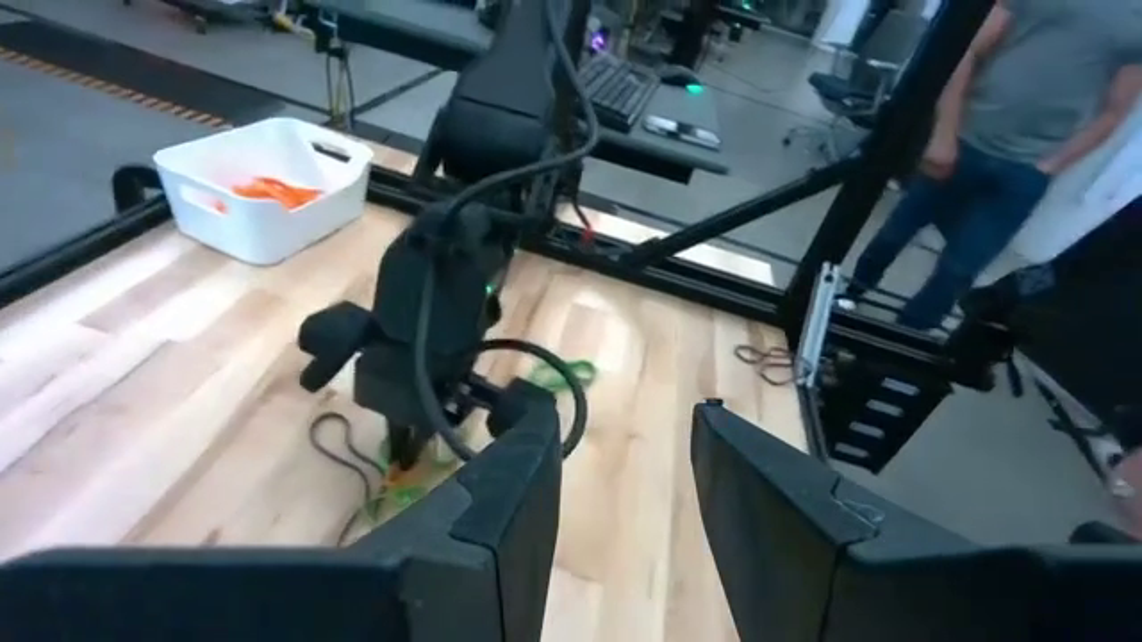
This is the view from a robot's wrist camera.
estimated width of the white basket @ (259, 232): 0.215 m
